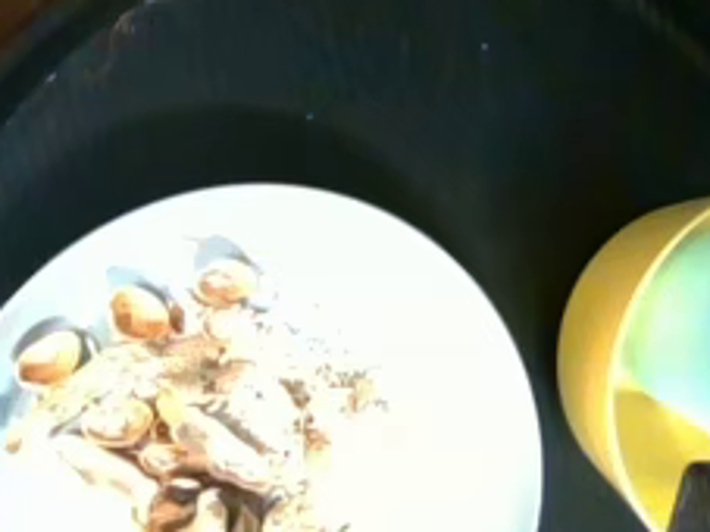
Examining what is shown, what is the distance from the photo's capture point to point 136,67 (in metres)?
0.286

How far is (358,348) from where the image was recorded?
321mm

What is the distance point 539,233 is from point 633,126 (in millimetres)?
48

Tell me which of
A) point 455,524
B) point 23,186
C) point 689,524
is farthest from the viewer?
point 455,524

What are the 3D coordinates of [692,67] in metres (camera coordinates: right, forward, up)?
(0.111, 0.358, 0.068)

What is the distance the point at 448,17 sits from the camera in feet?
1.057

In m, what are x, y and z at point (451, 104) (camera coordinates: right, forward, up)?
(0.029, 0.328, 0.051)

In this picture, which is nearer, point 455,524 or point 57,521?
point 57,521

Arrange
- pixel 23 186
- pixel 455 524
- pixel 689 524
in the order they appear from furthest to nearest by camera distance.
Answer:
1. pixel 455 524
2. pixel 23 186
3. pixel 689 524

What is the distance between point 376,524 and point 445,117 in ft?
0.424

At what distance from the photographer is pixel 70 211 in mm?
285

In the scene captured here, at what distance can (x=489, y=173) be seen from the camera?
0.337m

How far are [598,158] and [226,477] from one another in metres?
0.160

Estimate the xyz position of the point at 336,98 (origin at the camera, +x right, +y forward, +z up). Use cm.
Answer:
(-0.7, 31.2, 5.2)

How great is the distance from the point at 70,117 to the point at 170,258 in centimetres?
5.0

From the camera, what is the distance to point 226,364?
302 mm

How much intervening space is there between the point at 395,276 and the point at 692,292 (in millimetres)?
83

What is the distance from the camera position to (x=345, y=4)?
30.8cm

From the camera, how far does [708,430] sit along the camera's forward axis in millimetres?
316

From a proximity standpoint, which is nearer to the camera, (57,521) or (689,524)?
(689,524)

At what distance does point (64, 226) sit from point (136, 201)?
2.2 cm

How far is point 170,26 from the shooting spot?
288mm

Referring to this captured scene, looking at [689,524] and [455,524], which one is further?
[455,524]
